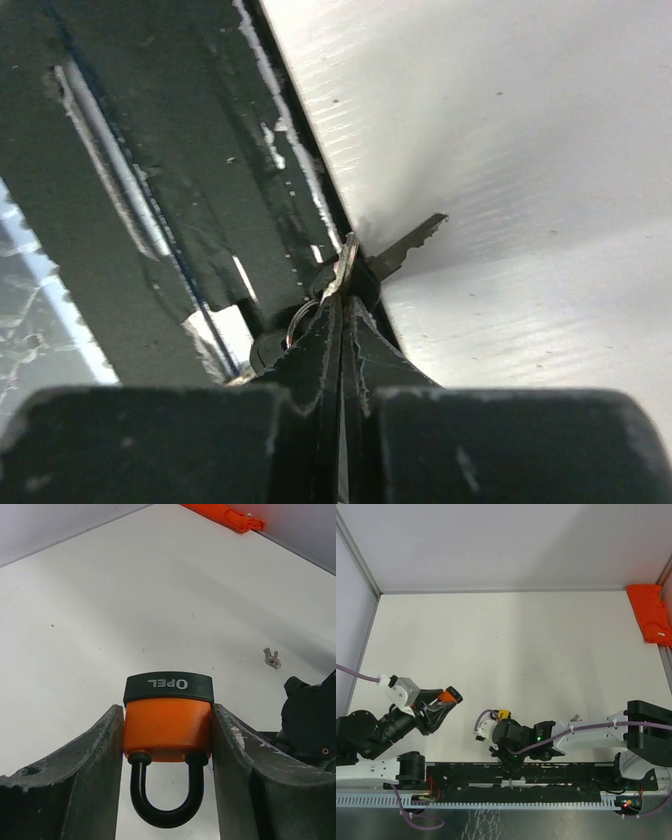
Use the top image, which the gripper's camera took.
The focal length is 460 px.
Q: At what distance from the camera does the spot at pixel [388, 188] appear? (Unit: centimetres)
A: 14.5 cm
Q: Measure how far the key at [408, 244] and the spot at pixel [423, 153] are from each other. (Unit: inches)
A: 1.2 in
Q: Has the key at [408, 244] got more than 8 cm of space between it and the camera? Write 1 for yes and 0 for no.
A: 1
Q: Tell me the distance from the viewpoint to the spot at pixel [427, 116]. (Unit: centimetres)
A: 13.5 cm
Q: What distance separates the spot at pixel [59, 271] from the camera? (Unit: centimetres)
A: 18.1 cm
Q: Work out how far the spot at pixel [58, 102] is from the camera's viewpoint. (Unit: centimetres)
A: 15.6 cm
